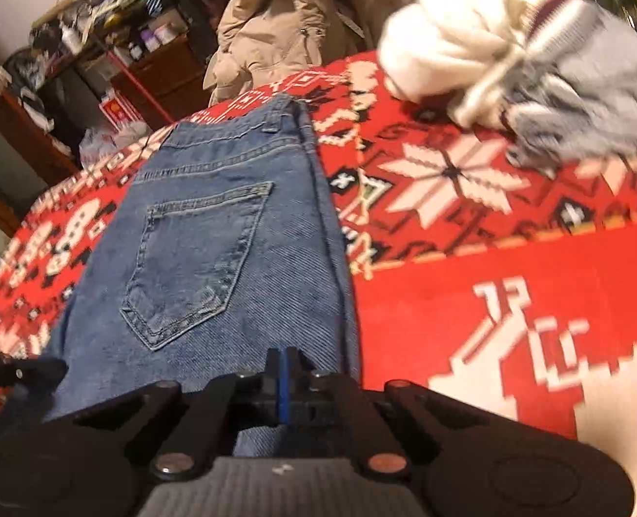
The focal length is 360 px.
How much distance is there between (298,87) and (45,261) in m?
0.407

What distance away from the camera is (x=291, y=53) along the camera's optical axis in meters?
0.671

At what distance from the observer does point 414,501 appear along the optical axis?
45mm

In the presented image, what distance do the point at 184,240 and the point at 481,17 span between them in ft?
0.891

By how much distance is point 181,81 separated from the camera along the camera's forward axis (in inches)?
56.05

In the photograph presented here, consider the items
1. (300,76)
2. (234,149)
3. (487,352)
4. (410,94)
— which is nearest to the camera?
(487,352)

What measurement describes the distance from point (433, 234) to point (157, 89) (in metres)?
1.672

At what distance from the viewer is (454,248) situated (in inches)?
7.61

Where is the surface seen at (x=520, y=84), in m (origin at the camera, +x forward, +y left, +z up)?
(0.207, -0.146, 0.123)

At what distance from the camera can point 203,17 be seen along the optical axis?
3.601 ft

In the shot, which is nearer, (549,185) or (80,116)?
(549,185)

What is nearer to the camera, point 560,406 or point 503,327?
point 560,406

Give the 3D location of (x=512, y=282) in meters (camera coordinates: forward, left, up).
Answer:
(0.167, -0.100, -0.011)

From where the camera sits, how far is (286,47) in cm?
66.8

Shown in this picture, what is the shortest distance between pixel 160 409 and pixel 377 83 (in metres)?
0.355

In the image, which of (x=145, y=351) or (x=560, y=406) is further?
(x=145, y=351)

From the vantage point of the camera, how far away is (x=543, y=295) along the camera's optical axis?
0.156 metres

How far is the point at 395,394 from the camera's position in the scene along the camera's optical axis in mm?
87

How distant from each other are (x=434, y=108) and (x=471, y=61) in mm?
73

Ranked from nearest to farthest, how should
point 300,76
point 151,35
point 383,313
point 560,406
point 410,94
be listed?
point 560,406 → point 383,313 → point 410,94 → point 300,76 → point 151,35

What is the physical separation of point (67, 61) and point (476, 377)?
2132 millimetres

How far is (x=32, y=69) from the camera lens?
1398mm

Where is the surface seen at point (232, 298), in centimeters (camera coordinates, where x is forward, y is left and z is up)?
(20.9, 5.0, -2.4)
